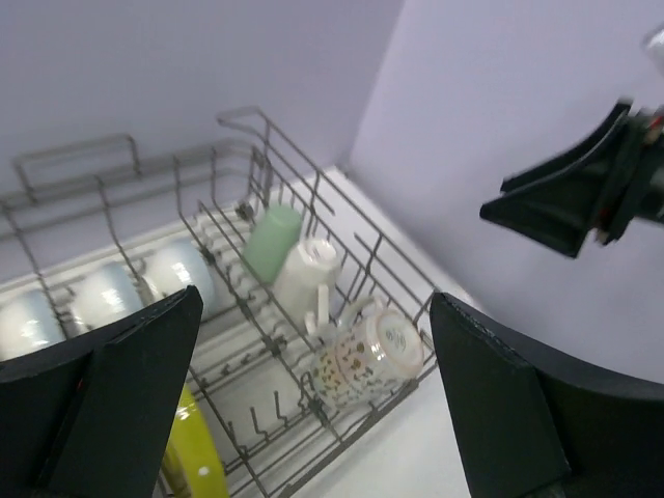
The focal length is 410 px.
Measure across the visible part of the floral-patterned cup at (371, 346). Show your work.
Physical size ≈ 13.9 cm
Edges: (310, 373), (415, 328)
Apparent size = √((415 − 310)² + (373 − 328)²) = 114 px
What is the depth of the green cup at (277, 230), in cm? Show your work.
Physical size ≈ 10.9 cm
Edges: (253, 271), (292, 207)
Apparent size = √((292 − 253)² + (271 − 207)²) = 75 px
Depth = focal length × physical size / apparent size = 410 × 10.9 / 75 = 59.6 cm
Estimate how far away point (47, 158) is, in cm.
48.8
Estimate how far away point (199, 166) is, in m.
0.653
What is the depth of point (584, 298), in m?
0.648
